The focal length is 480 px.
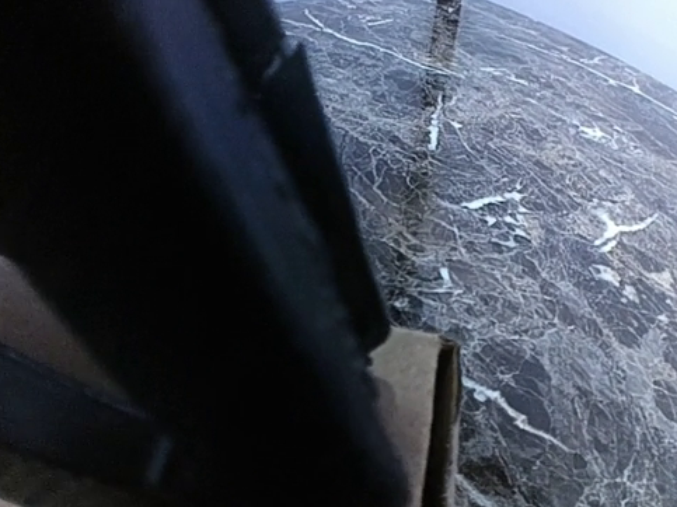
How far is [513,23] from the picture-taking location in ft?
1.753

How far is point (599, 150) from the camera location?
0.968ft

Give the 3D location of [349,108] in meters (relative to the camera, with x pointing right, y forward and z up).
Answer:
(0.007, 0.309, 0.096)

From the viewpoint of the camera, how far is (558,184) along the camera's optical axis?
258 mm

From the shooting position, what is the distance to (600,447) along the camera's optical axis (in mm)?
140

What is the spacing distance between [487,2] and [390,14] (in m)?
0.213

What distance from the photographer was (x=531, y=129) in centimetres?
30.7

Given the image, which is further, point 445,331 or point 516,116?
point 516,116

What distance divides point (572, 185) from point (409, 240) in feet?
0.390

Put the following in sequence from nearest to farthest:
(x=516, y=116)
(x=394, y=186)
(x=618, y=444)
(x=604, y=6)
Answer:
(x=618, y=444) < (x=394, y=186) < (x=516, y=116) < (x=604, y=6)

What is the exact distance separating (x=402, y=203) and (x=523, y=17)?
49.2 centimetres

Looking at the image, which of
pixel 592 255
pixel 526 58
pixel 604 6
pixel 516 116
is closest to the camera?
pixel 592 255

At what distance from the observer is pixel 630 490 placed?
5.01 inches

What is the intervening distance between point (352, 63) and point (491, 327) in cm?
27.2

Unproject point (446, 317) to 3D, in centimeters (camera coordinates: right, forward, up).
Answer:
(4.2, 18.2, -2.5)

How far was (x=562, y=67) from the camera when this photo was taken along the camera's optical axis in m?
0.418

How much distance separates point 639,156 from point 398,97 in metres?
0.182

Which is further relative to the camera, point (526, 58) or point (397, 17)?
point (397, 17)

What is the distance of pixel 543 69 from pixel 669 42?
0.698 ft

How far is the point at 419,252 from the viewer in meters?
0.209

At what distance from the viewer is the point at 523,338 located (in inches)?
6.91

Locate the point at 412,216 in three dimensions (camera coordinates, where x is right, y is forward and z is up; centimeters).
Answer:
(3.5, 22.7, 1.8)
